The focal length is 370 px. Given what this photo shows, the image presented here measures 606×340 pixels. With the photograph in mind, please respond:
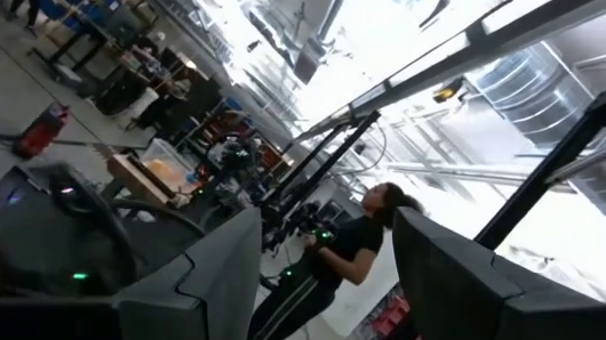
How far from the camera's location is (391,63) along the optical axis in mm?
3679

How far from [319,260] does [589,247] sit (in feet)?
9.88

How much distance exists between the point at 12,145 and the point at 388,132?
398.4 centimetres

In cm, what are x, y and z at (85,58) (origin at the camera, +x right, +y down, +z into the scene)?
(-285.7, -146.2, 474.2)

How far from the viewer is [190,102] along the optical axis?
15.872 ft

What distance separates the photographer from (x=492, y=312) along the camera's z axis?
0.205 ft

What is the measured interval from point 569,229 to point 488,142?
3.631 ft

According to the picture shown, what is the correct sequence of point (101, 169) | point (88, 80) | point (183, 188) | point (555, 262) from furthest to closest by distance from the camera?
point (88, 80) > point (555, 262) > point (101, 169) > point (183, 188)

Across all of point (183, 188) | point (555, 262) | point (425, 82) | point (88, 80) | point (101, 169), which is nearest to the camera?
point (183, 188)

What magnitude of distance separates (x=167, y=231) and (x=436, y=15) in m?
2.76

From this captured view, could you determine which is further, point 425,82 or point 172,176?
point 425,82

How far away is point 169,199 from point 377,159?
3.59 m

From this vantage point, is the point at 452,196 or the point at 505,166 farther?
the point at 452,196

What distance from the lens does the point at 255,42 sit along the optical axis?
491.6 centimetres

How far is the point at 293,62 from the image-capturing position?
4921mm

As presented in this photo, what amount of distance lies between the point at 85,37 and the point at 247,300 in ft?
18.67

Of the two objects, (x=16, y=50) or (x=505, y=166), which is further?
(x=16, y=50)

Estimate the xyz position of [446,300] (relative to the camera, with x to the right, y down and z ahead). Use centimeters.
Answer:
(2.9, 2.7, 7.7)

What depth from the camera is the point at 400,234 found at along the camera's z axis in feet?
0.33

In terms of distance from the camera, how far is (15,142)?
2785 mm

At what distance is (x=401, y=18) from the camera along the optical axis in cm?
304.3

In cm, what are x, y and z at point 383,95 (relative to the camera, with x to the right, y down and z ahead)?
(64.4, -60.1, 296.4)

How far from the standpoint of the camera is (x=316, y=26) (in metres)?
4.47
